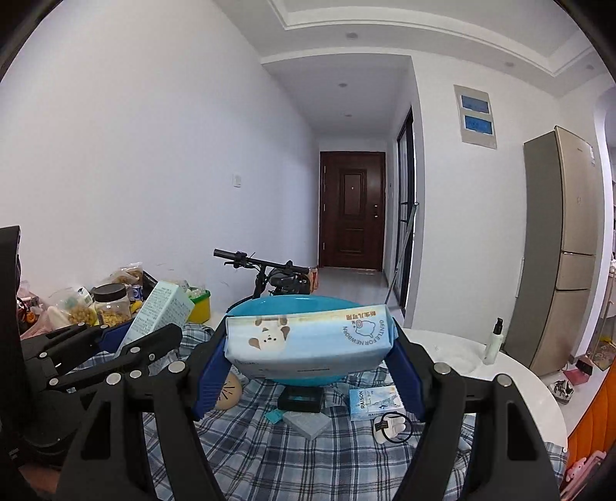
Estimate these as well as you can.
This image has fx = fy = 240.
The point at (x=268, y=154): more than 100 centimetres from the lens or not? Yes
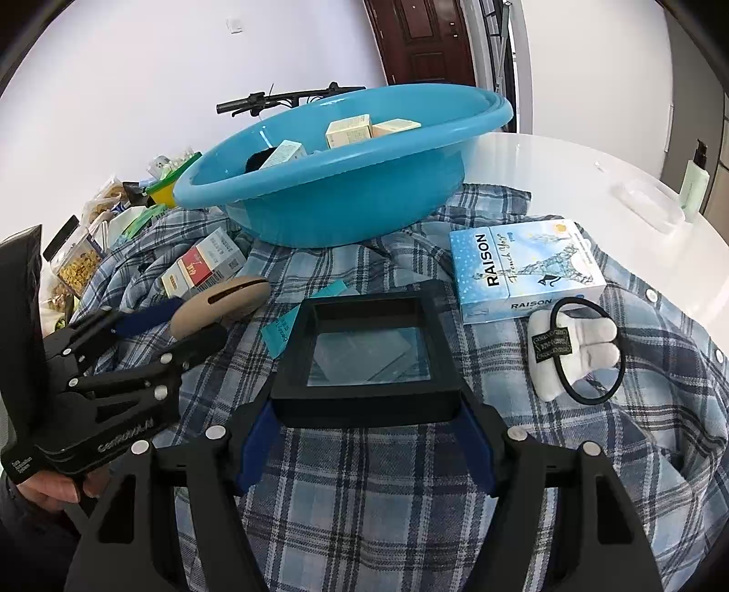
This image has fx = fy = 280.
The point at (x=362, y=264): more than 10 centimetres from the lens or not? Yes
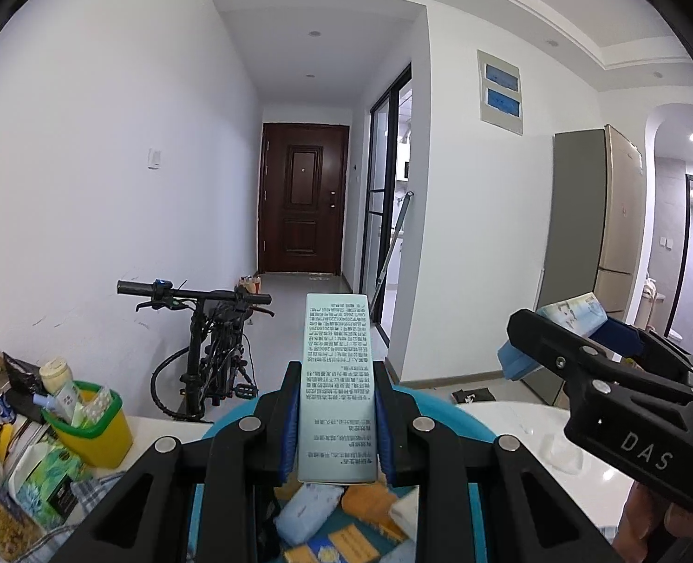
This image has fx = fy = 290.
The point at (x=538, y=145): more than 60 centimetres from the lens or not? Yes
